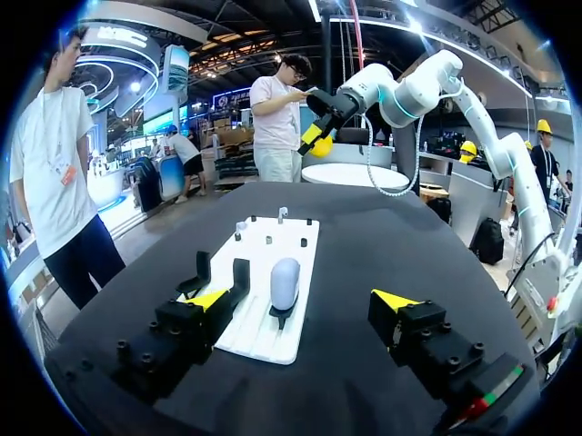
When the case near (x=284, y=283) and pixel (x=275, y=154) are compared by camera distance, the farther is pixel (x=275, y=154).
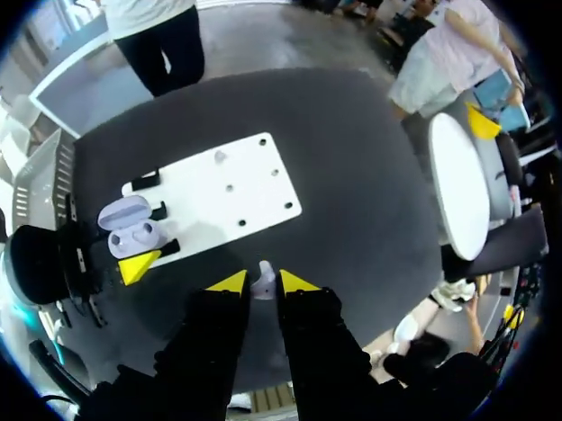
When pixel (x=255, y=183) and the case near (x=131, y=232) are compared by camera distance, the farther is pixel (x=255, y=183).
